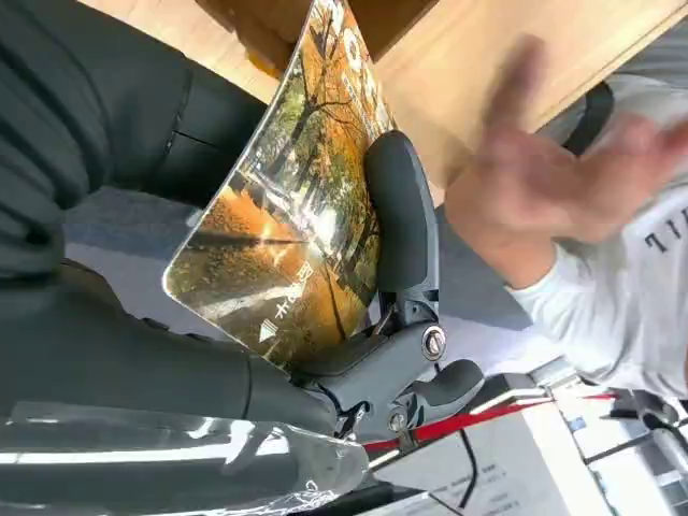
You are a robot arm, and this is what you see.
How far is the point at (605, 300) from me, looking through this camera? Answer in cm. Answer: The depth is 64.8 cm.
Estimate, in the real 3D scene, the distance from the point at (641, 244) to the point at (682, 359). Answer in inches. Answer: Straight line: 7.0 in.
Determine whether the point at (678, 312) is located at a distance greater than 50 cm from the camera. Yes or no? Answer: yes
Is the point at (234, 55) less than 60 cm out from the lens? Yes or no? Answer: yes
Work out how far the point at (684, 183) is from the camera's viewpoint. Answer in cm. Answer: Around 70.8 cm.
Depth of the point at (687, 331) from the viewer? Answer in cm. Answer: Somewhere near 62.4 cm.
